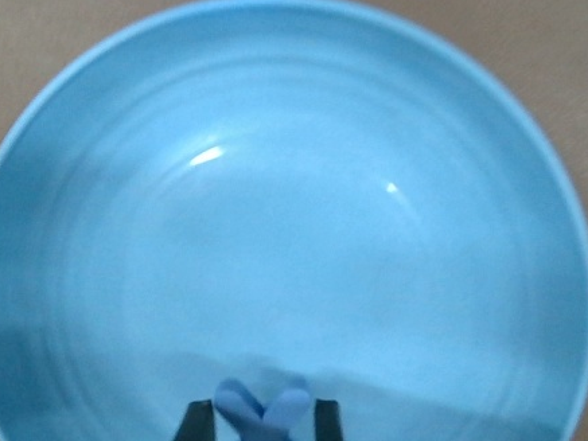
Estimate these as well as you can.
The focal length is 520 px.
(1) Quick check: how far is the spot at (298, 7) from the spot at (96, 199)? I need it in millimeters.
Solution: 92mm
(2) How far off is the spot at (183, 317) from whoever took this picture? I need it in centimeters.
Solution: 19cm
